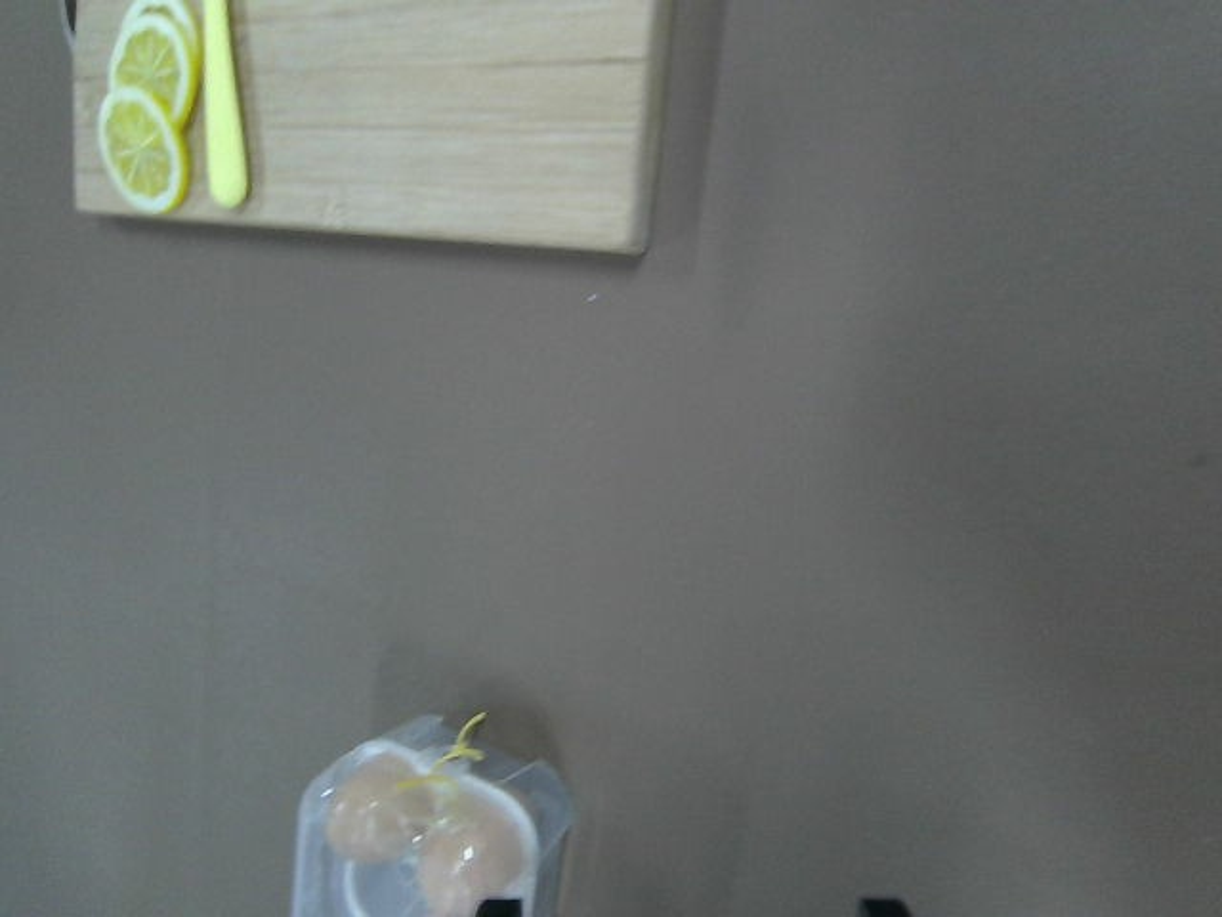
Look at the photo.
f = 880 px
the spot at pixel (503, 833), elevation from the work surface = 0.039 meters
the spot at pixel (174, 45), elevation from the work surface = 0.022 meters
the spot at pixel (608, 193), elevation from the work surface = 0.018 meters
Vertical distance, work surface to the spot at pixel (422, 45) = 0.018 meters
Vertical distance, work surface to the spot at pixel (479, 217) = 0.017 meters
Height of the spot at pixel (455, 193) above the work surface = 0.018 meters
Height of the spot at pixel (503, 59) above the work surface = 0.019 meters
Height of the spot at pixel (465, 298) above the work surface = 0.000 meters
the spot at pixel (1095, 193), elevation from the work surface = 0.000 meters
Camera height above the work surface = 0.308 meters
